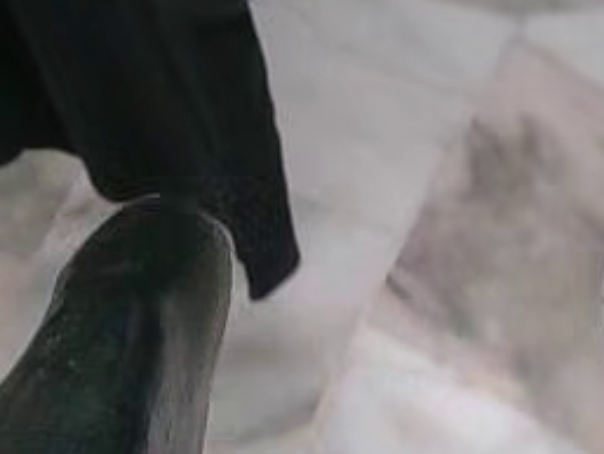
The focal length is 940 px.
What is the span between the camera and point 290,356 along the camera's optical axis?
808mm

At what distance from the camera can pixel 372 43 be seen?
0.995 metres

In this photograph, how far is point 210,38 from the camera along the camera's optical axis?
43.3cm

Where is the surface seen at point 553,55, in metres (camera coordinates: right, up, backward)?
(0.259, 0.175, -0.957)

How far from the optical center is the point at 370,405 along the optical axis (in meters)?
0.775

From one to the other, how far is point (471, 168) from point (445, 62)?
13.8 centimetres

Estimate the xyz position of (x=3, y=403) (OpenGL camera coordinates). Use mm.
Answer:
(-20, -12, -66)

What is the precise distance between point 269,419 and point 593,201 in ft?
1.156

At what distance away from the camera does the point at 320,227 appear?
2.867ft

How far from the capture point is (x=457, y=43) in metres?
0.981

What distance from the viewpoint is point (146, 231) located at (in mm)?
88

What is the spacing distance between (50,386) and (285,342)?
754 mm

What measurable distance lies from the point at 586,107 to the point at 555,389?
0.301 m

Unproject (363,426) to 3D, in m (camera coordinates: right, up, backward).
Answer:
(0.051, -0.162, -0.767)

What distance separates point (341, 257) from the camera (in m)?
0.853

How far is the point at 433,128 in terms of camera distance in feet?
3.023

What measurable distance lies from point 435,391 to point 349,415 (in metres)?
0.074

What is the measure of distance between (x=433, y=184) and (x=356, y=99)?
0.132 m
